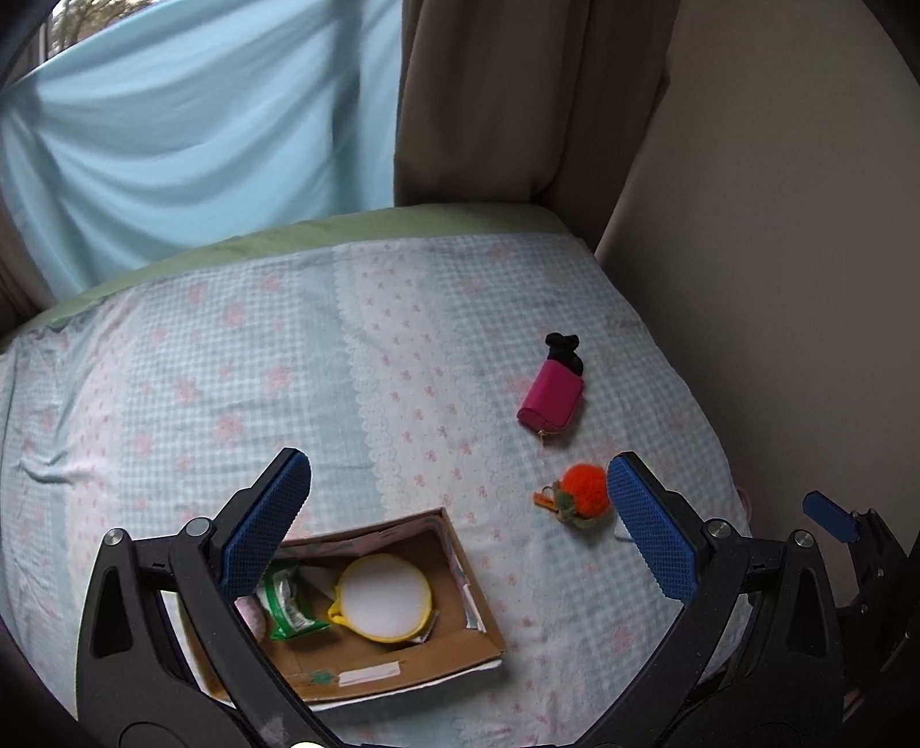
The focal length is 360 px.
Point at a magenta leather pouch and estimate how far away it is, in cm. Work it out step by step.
Pixel: (547, 408)
Opposite edges: (530, 388), (574, 411)
Span in pixels = √((574 - 530)² + (411 - 388)²) = 50 px
True span ≈ 7.0 cm
Depth = focal length × true span / span in pixels = 360 × 7.0 / 50 = 50.4 cm
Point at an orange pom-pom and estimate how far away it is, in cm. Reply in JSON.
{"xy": [586, 481], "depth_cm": 39.1}
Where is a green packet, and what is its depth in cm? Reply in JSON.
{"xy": [288, 609], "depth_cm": 27.3}
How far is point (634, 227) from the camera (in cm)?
78.6
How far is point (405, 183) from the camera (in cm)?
74.2
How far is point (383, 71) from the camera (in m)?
0.628
